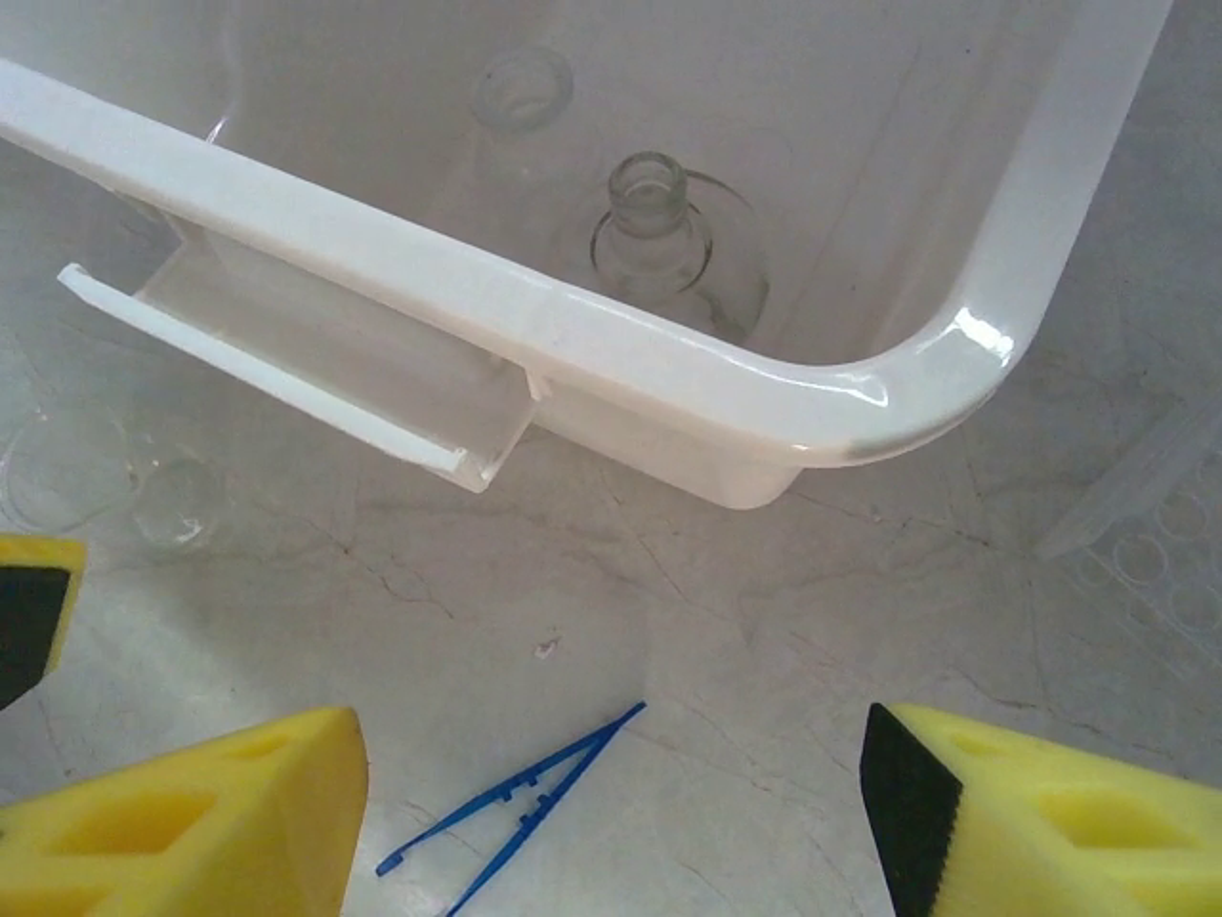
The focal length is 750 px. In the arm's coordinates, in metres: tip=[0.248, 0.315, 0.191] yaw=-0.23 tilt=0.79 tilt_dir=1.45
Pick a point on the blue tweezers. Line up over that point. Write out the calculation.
Blue tweezers: pixel (527, 778)
Going straight down, the gripper lands at: (669, 726)
Error right in the picture ≈ -0.048 m
Error up in the picture ≈ -0.017 m
Picture right, in the arm's axes = (cos(yaw), sin(yaw)) = (cos(-0.23), sin(-0.23)) = (0.974, -0.228)
Picture up, in the arm's axes = (-sin(yaw), cos(yaw)) = (0.228, 0.974)
Move = error right × picture right + error up × picture up = -0.048 × (0.974, -0.228) + (-0.017) × (0.228, 0.974) = (-0.051, -0.006) m
Goal = tip + move = (0.248, 0.315) + (-0.051, -0.006) = (0.197, 0.309) m
Distance to move = √((-0.051)² + (-0.006)²) = 0.051 m
Lined up before the move (within 0.02 m)? 0.051 ≥ 0.02, so no
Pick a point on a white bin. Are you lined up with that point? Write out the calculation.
White bin: pixel (919, 148)
Going straight down, the gripper lands at: (669, 726)
Error right in the picture ≈ 0.111 m
Error up in the picture ≈ 0.221 m
Picture right, in the arm's axes = (cos(yaw), sin(yaw)) = (cos(-0.23), sin(-0.23)) = (0.974, -0.228)
Picture up, in the arm's axes = (-sin(yaw), cos(yaw)) = (0.228, 0.974)
Move = error right × picture right + error up × picture up = 0.111 × (0.974, -0.228) + 0.221 × (0.228, 0.974) = (0.159, 0.190) m
Goal = tip + move = (0.248, 0.315) + (0.159, 0.190) = (0.407, 0.505) m
Distance to move = √(0.159² + 0.190²) = 0.248 m
Lined up (within 0.02 m)? 0.248 ≥ 0.02, so no
